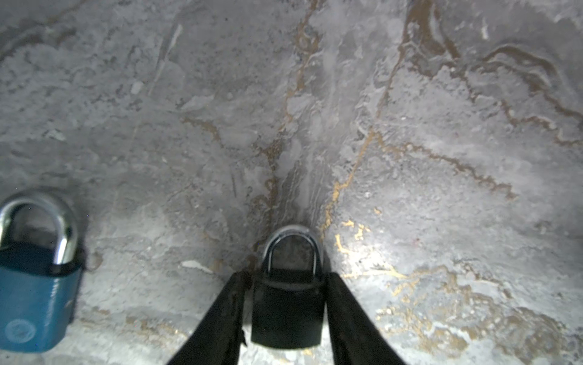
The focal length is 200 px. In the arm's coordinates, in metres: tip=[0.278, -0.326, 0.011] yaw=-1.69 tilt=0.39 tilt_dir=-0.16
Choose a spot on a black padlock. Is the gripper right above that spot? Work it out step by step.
Black padlock: at (287, 311)
Where the gripper would land: (284, 288)
Gap right in the image ≈ 0.000 m
Gap up in the image ≈ -0.004 m
Image right, in the arm's axes = (cos(yaw), sin(yaw)) = (cos(-1.69), sin(-1.69)) = (-0.119, -0.993)
Image up, in the arm's axes = (-sin(yaw), cos(yaw)) = (0.993, -0.119)
Move = gap right · image right + gap up · image up = 0.000 · (-0.119, -0.993) + (-0.004) · (0.993, -0.119) = (-0.004, 0.000) m
New position = tip + move = (0.278, -0.326) + (-0.004, 0.000) = (0.274, -0.326) m
Distance to move = √((-0.004)² + 0.000²) = 0.004 m
Lined up (within 0.02 m)? 0.004 < 0.02, so yes
